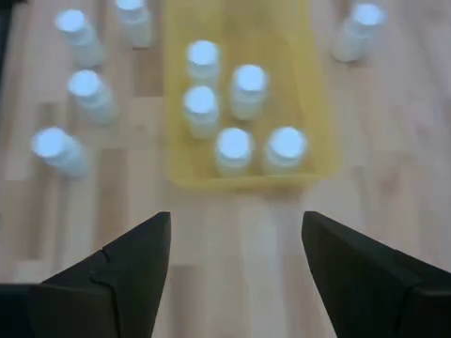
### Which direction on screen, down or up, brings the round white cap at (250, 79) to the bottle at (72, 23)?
up

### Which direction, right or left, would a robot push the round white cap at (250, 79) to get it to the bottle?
left

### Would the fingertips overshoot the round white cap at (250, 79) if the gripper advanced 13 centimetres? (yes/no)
no

